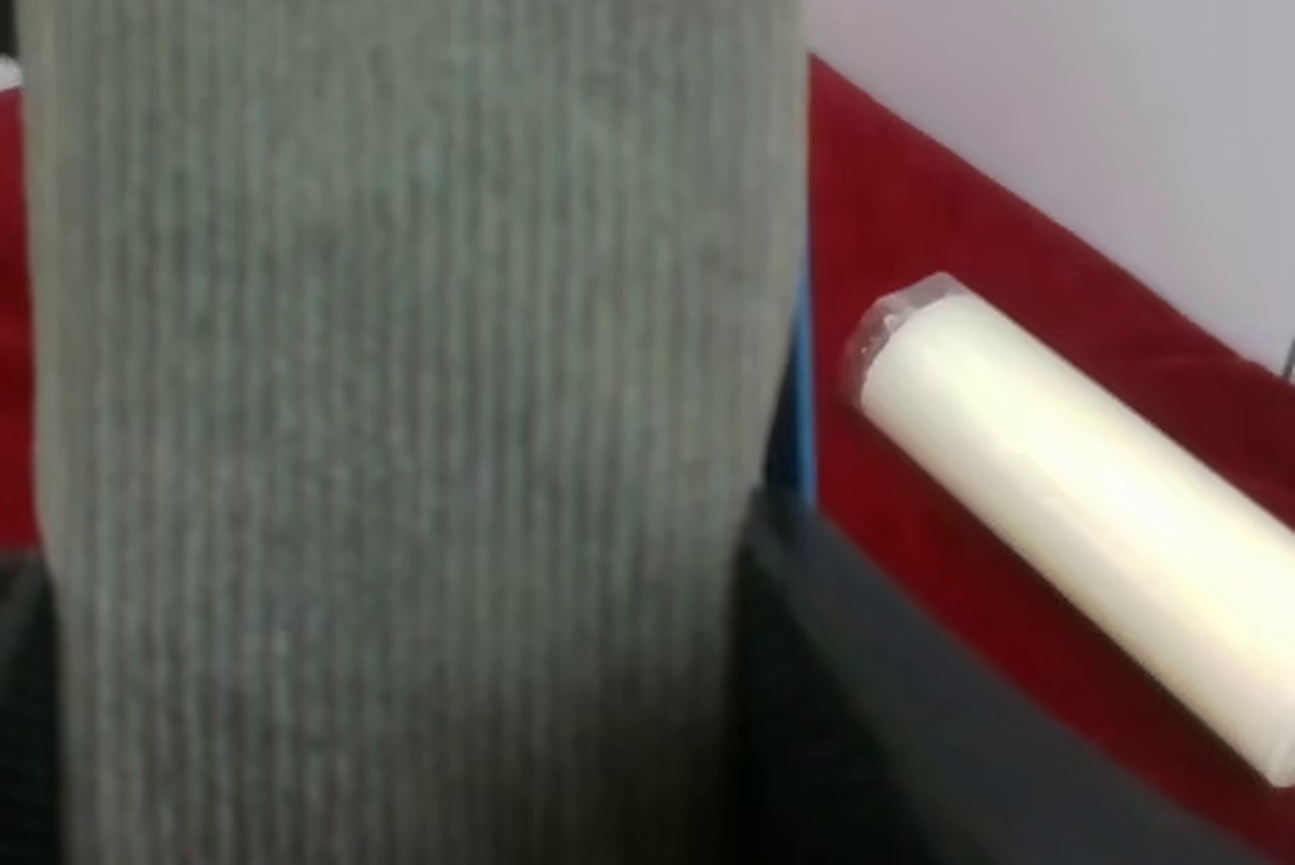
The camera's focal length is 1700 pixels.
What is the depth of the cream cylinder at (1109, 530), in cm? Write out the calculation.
Real span ≈ 5.0 cm
Edge pixels: (1058, 588), (1182, 449)
Apparent span = √((1182 - 1058)² + (588 - 449)²) = 186 px
Distance from the camera = focal length · real span / apparent span = 1700 · 5.0 / 186 = 45.7 cm
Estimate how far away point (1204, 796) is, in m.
0.412
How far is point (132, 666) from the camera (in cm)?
11.0
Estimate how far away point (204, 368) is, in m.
0.106
